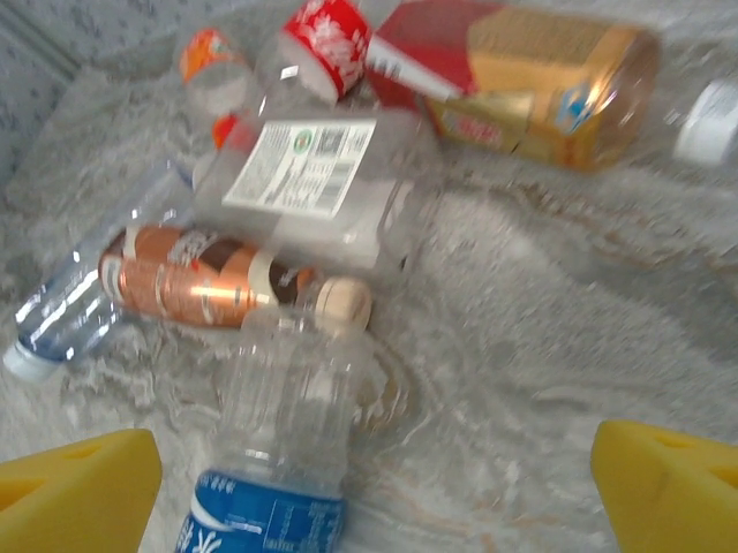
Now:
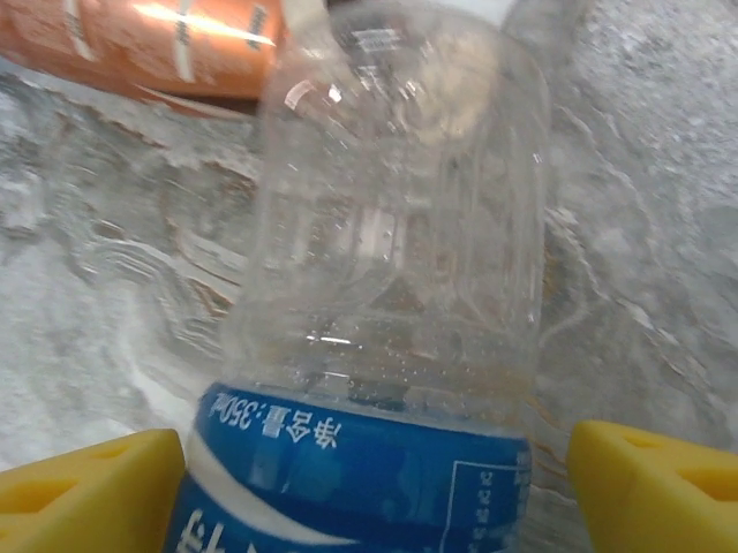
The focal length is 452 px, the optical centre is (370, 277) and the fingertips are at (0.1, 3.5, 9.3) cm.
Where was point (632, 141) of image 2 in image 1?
[453, 308]
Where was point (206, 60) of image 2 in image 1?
[217, 312]
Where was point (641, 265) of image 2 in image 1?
[459, 384]
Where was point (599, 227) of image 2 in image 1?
[437, 364]
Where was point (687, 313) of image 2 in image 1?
[485, 410]
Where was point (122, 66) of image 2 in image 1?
[183, 318]
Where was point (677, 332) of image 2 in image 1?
[479, 423]
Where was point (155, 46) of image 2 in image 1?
[194, 309]
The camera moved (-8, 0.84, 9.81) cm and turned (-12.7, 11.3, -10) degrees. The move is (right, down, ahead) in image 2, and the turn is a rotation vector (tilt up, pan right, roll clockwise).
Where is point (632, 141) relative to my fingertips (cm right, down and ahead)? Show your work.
Match in image 1: (453, 308)
Lens distortion: small
Corrected for the turn = (453, 308) rotated by (12.7, -11.3, 10) degrees = (365, 214)
Parallax in x = 365 − 632 = -267 px
Pixels from centre = 365 − 370 = -5 px
Depth = (focal length × move right − pixels from centre × move ahead) ÷ parallax = (452 × (-8) − (-5) × 9.81) ÷ (-267) = (-3616 − (-49.05)) ÷ (-267) = -3566.95 ÷ (-267) = 13.4 cm
Right of the camera = (x − centre x) × depth ÷ focal length = (632 − 370) × 13.4 ÷ 452 = 7.8 cm
Down from the camera = (y − centre y) × depth ÷ focal length = (141 − 277) × 13.4 ÷ 452 = -4.0 cm
From the fingertips = (right, down, depth) − fingertips = (7.8, -4.0, 13.4) − (0.1, 3.5, 9.3) = (7.7, -7.5, 4.1) cm
Between the fingers? no
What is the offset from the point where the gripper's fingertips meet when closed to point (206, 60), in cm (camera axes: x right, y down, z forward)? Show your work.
Match in image 1: (217, 312)
Lens distortion: small
Corrected for the turn = (217, 312) rotated by (12.7, -11.3, 10) degrees = (111, 171)
Parallax in y = 171 − 60 = 111 px
Pixels from centre = 171 − 277 = -106 px
Depth = (focal length × move down − pixels from centre × move ahead) ÷ parallax = (452 × 0.84 − (-106) × 9.81) ÷ 111 = (379.68 − (-1039.86)) ÷ 111 = 1419.54 ÷ 111 = 12.8 cm
Right of the camera = (x − centre x) × depth ÷ focal length = (206 − 370) × 12.8 ÷ 452 = -4.6 cm
Down from the camera = (y − centre y) × depth ÷ focal length = (60 − 277) × 12.8 ÷ 452 = -6.1 cm
From the fingertips = (right, down, depth) − fingertips = (-4.6, -6.1, 12.8) − (0.1, 3.5, 9.3) = (-4.7, -9.6, 3.5) cm
Between the fingers? no
